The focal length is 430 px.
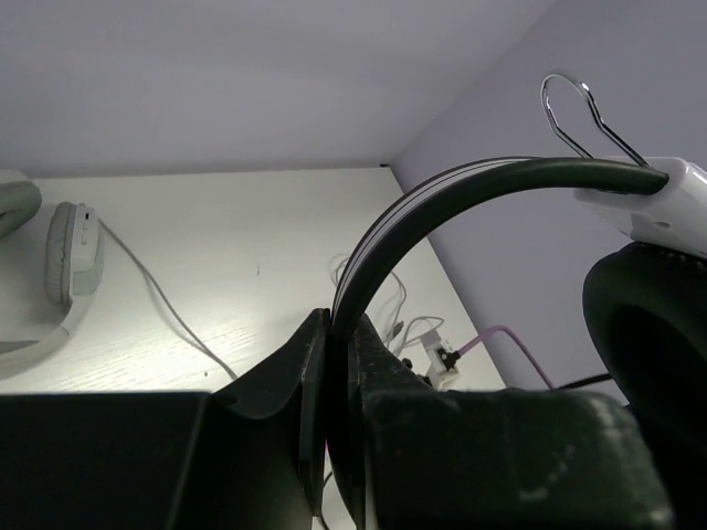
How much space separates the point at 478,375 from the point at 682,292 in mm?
808

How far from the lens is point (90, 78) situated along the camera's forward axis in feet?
1.55

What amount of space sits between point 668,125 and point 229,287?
2.369 feet

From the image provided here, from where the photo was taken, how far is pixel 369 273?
0.12 meters

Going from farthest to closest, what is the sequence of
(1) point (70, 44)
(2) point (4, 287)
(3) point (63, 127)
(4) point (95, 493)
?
(3) point (63, 127) → (2) point (4, 287) → (1) point (70, 44) → (4) point (95, 493)

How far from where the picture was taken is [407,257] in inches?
36.43

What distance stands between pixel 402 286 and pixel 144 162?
0.51 m

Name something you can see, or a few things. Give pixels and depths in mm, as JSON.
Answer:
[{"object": "black headband", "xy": [442, 193], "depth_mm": 111}]

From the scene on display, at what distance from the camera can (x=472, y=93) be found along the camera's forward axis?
878 mm

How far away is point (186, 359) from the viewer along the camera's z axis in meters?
0.56

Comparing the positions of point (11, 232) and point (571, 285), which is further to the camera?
point (571, 285)

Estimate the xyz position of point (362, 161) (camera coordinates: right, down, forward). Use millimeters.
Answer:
(14, -248, 979)

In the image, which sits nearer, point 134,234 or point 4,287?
point 4,287

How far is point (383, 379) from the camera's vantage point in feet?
0.28

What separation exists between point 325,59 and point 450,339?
57.2 centimetres

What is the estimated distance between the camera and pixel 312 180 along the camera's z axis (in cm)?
86.5

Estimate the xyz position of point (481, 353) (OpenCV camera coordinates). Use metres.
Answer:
(0.267, 0.177, 0.926)

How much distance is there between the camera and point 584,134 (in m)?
0.75
